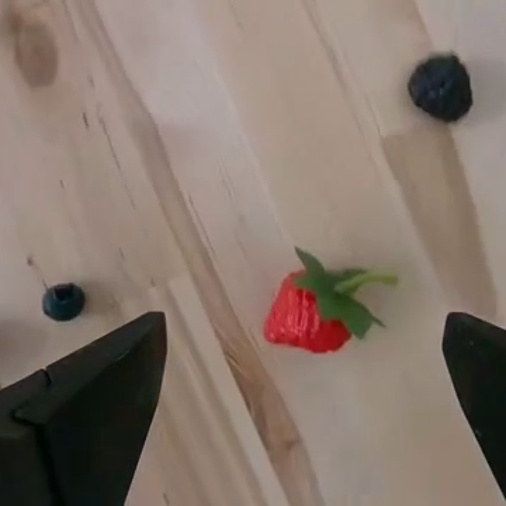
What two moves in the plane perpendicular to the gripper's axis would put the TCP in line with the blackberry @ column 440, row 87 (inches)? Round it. Right: 2 inches; up: 2 inches
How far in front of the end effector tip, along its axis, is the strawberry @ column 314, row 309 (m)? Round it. Approx. 0.05 metres
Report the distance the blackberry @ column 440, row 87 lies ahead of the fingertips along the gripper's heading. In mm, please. Approx. 93 millimetres
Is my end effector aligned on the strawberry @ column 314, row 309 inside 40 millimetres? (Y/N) Y
